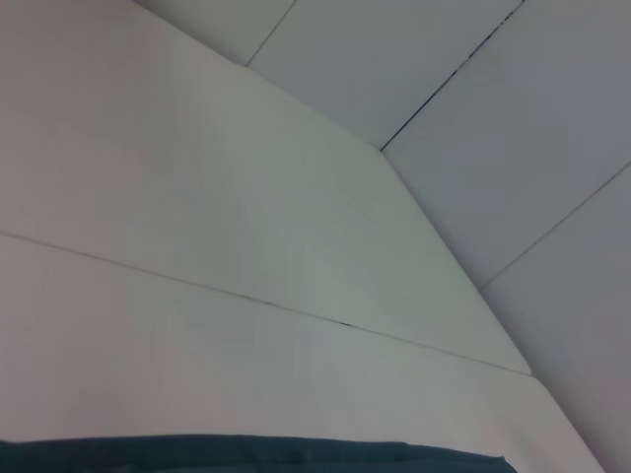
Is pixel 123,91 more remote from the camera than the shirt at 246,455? yes
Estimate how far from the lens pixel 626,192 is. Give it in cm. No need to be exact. Approximately 95 cm.
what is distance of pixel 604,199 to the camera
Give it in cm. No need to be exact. Approximately 97 cm.
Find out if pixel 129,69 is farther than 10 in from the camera yes
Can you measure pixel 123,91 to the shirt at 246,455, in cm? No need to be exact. I get 43 cm.
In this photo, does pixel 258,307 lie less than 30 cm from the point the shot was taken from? no
